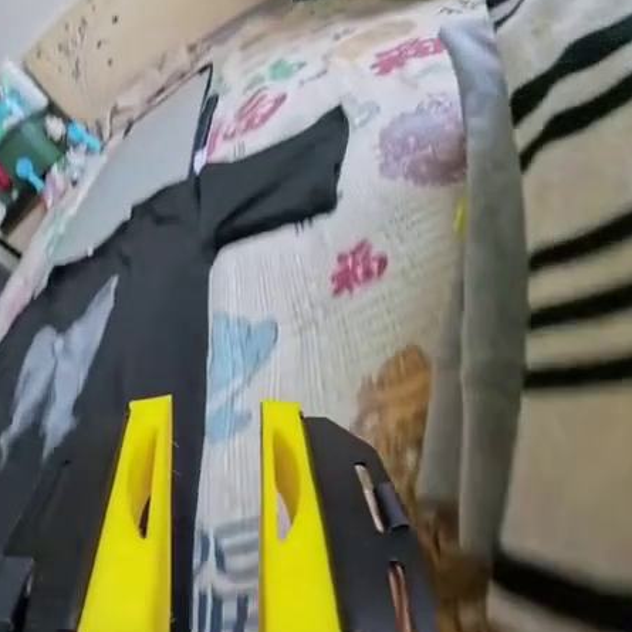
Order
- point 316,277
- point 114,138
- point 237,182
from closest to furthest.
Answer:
point 316,277 < point 237,182 < point 114,138

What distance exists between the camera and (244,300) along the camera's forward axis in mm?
488

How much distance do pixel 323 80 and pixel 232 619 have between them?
100.0cm

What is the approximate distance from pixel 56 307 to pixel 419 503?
832 millimetres

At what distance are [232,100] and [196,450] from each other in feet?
3.537

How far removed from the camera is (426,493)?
239mm

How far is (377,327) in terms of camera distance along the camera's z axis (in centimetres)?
37.8

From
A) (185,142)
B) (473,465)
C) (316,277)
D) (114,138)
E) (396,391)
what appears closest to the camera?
(473,465)

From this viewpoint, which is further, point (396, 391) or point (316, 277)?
point (316, 277)

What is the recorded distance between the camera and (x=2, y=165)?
2322 mm

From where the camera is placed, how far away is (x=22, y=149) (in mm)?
2300

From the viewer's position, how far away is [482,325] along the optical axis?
241 mm

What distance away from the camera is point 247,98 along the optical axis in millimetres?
1044

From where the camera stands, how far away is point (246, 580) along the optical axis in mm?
271

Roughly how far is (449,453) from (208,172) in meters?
0.732

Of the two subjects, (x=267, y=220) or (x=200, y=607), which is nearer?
(x=200, y=607)

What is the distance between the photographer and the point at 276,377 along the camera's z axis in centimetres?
39.5

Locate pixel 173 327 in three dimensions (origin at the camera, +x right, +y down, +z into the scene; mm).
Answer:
(-185, 11, 509)

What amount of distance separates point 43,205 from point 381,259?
269.9cm

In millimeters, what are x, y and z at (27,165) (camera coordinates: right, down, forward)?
(-1966, -1224, 2371)

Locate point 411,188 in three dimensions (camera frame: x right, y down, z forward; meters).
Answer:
(0.116, -0.153, 0.482)

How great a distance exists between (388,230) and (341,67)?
0.642 m

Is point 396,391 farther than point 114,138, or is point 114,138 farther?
point 114,138
